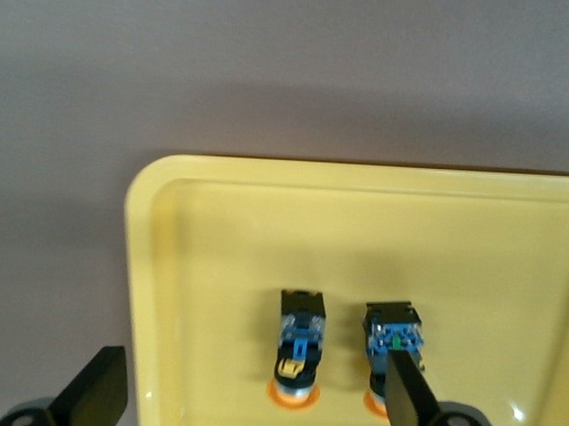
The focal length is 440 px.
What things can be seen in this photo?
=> There is a yellow tray, two small black and blue parts with orange ends, a grey surface, and two black gripper fingers.
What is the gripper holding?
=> Nothing, its jaws are open
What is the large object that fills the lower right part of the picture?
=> It is a shallow yellow tray with rounded corners and a raised rim.
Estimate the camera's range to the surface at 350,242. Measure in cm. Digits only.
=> 30.0
